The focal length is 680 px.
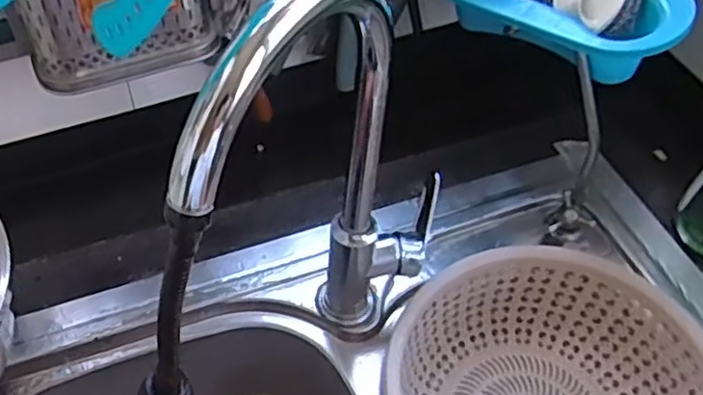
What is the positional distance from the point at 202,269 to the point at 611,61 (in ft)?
1.393

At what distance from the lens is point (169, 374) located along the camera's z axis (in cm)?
39.9

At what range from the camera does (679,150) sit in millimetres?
853

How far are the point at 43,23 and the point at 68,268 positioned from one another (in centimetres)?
26.0

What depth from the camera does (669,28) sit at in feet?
1.998

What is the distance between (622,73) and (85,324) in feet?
1.792

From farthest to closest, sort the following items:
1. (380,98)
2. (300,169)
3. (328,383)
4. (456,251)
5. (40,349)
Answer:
(300,169) > (456,251) > (328,383) > (40,349) > (380,98)

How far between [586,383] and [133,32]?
58.5cm

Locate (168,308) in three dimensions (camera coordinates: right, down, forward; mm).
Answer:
(-102, 62, 364)

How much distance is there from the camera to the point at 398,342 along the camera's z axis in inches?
25.48

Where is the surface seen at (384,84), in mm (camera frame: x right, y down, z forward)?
(20, -73, 465)

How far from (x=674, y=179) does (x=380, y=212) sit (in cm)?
34.3

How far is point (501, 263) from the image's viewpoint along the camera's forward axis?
0.714m

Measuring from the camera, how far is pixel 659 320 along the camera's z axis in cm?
70.3

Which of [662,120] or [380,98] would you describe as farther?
[662,120]

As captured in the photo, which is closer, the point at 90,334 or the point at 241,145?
the point at 90,334

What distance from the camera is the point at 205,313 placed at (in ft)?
2.168

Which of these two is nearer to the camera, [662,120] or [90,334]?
[90,334]

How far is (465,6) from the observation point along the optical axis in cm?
69.9

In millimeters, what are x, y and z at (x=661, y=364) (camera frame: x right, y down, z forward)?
(311, 172, 710)

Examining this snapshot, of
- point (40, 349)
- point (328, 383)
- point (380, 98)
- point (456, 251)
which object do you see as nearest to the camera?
point (380, 98)

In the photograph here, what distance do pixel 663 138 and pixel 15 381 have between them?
2.530 ft

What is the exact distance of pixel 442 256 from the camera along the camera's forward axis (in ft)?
2.408
